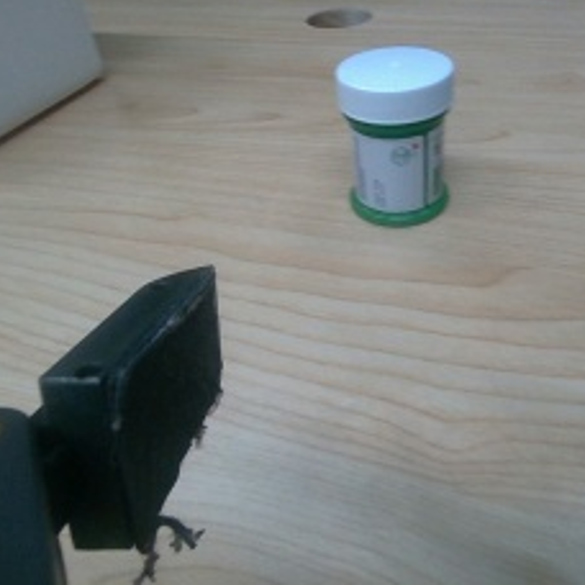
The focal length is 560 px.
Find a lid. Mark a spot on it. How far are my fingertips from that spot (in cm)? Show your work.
Where the fingertips would meet: at (415, 309), depth ≈ 11.2 cm
Lid: at (396, 78), depth ≈ 18.3 cm
Ahead = object depth − fingertip depth = 18.3 − 11.2 = 7.1 cm
Right of the fingertips ≈ -0.1 cm
Down from the fingertips ≈ -7.2 cm
Total distance = √(ahead² + right² + down²) = √(7.1² + (-0.1)² + (-7.2)²) = 10.1 cm
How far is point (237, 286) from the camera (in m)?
0.192
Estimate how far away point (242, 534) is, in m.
0.126
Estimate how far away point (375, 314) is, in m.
0.177
